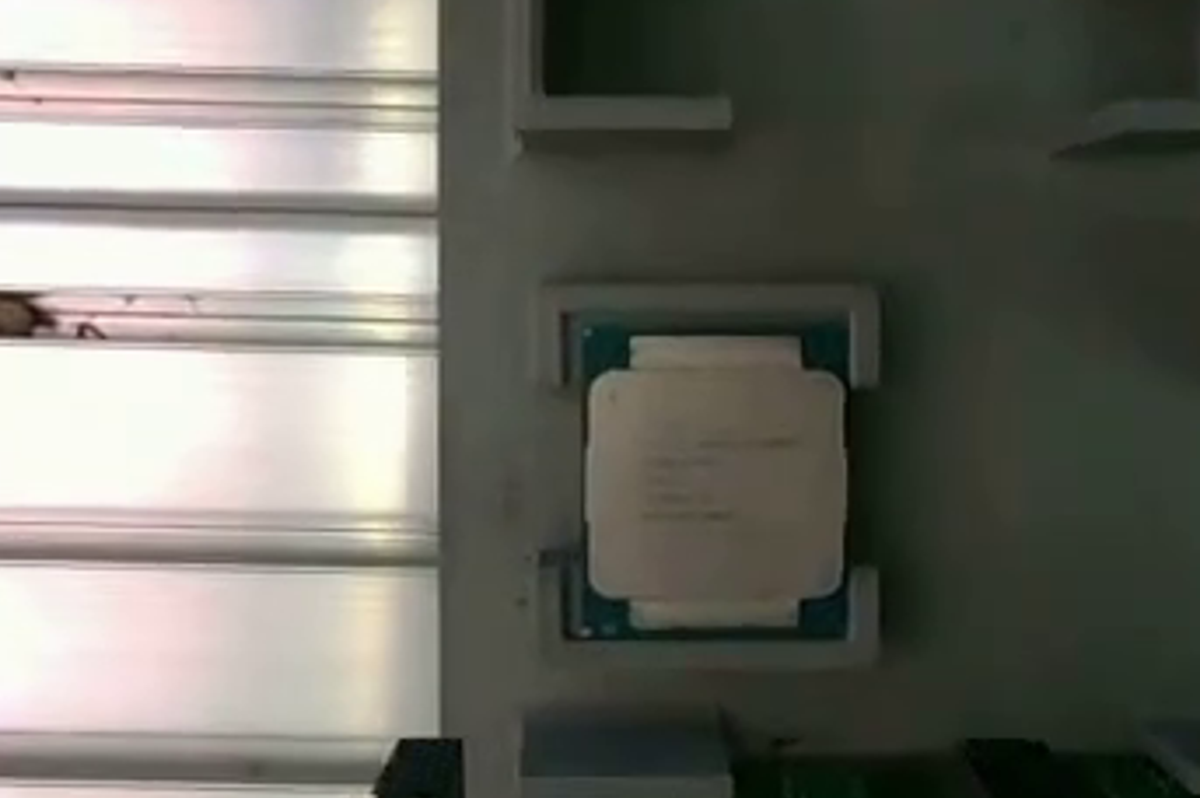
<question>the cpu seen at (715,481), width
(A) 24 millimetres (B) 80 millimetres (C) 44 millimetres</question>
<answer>C</answer>
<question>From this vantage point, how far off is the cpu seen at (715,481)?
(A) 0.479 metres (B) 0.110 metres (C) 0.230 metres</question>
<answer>C</answer>
